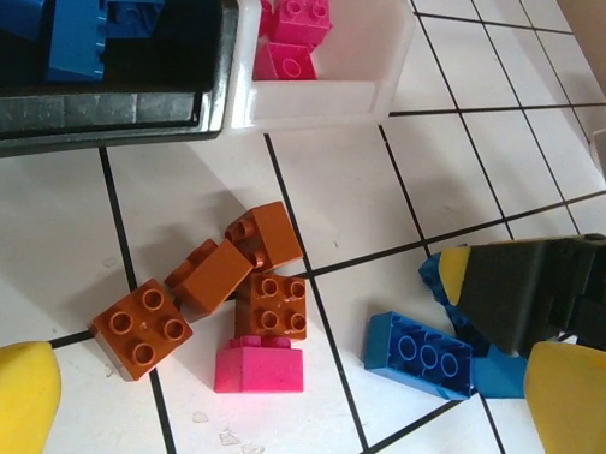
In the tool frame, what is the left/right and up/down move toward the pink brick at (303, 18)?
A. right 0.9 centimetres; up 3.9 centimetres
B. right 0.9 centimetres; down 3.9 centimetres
A
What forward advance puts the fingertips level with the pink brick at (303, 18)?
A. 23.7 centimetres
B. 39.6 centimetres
A
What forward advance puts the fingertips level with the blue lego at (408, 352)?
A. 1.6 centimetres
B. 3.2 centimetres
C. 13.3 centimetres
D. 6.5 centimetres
C
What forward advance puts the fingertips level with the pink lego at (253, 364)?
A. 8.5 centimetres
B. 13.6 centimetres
A
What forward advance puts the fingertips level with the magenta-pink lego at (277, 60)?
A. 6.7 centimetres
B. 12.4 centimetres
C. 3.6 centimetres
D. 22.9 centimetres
D
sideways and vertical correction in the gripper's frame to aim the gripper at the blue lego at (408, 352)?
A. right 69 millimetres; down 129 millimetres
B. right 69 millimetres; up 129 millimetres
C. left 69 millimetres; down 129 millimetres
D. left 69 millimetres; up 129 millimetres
A
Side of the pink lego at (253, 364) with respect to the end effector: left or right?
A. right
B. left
B
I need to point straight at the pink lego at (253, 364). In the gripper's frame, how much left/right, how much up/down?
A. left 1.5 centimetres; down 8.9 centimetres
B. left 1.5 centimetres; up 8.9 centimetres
A
